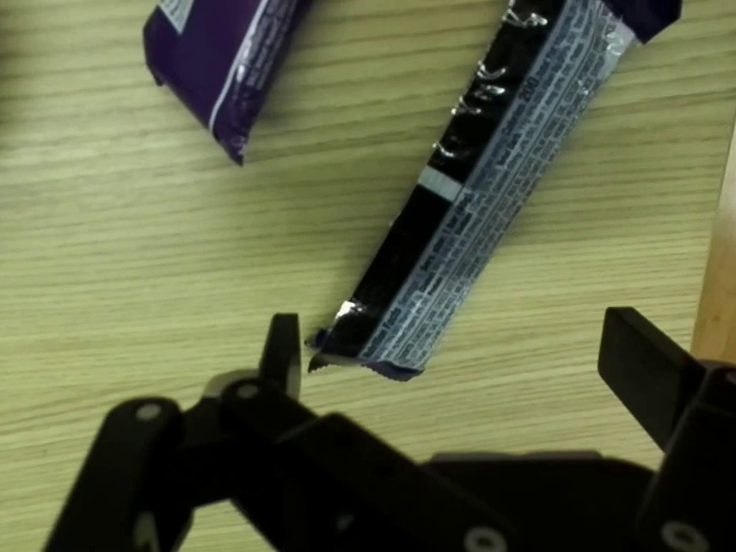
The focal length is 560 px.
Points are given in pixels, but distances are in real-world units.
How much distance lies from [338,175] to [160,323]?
0.287ft

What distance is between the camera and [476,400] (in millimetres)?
242

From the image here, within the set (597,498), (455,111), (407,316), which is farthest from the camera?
(407,316)

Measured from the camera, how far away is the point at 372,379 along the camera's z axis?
0.232m

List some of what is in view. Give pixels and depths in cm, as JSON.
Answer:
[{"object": "purple bar", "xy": [225, 69], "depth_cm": 15.2}, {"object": "black-and-silver bar", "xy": [485, 187], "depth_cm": 19.5}, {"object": "desk", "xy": [80, 307], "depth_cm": 20.3}]

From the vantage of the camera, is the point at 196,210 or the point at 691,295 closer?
the point at 196,210

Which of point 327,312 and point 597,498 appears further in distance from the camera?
point 327,312

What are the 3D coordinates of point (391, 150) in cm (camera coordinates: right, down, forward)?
(0.8, -4.3, 19.2)

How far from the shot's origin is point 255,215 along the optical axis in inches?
7.71

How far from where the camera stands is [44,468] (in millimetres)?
231

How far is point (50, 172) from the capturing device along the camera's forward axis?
18.1 cm

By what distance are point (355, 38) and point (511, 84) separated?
52mm

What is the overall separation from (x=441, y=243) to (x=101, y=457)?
5.35 inches

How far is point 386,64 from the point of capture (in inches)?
7.09

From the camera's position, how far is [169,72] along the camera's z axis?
160mm

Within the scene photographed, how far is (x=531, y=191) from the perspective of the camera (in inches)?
7.93

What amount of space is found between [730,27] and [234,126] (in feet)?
0.537

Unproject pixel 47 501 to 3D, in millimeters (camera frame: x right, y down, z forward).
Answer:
(-140, 98, 239)
